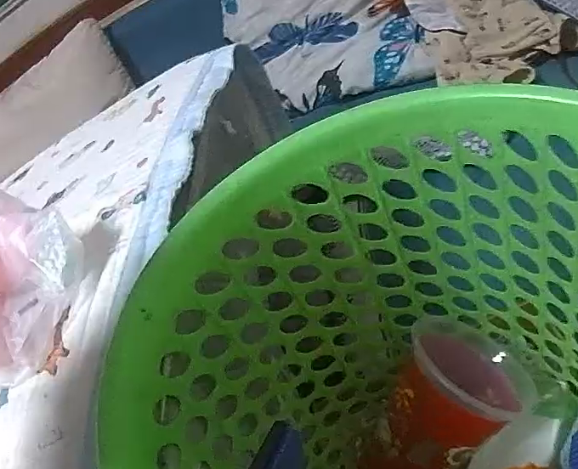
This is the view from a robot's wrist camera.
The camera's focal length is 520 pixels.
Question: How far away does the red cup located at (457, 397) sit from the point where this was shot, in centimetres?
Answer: 27.0 centimetres, roughly.

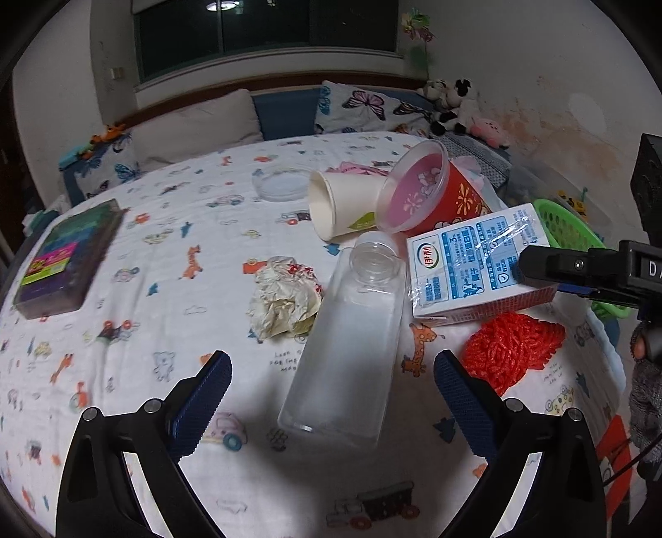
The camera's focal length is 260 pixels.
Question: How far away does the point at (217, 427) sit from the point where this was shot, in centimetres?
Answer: 14.0 centimetres, roughly.

